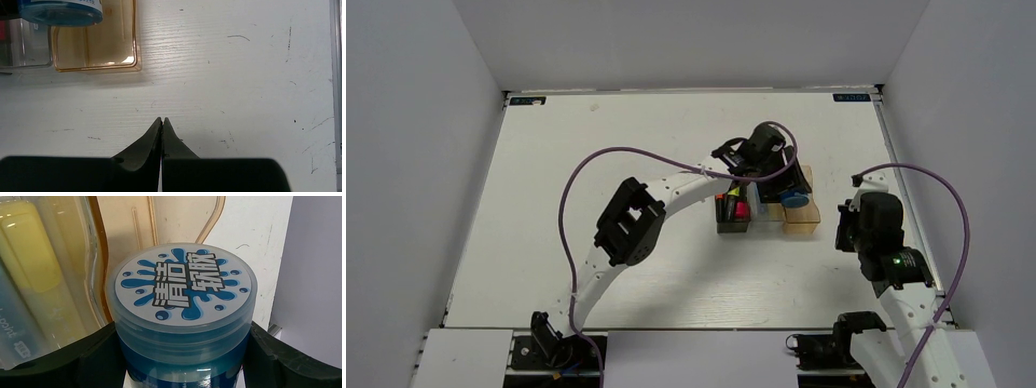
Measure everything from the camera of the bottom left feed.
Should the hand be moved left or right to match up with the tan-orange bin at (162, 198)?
left
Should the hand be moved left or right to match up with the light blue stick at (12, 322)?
left
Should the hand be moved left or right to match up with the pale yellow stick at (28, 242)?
left
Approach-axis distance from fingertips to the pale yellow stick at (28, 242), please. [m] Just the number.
0.012
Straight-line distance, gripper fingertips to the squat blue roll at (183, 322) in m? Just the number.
0.063
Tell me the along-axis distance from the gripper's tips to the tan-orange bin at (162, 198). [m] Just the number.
0.093
